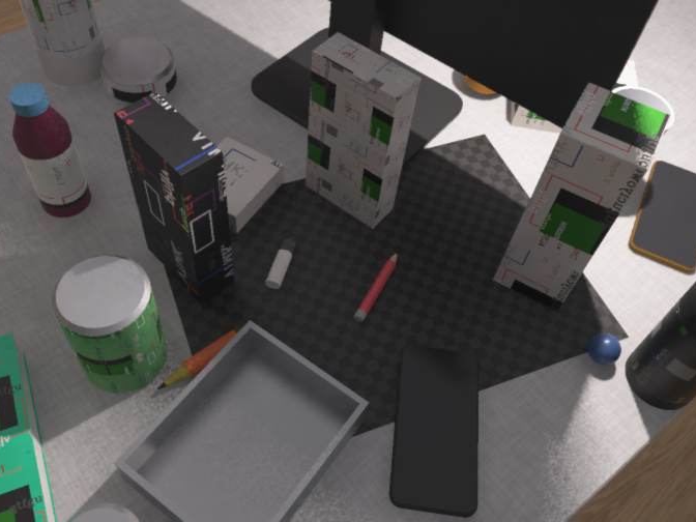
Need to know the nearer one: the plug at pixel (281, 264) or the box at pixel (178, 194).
box
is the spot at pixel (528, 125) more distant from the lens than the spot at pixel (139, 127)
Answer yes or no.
Yes
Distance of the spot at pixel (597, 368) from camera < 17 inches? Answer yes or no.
No
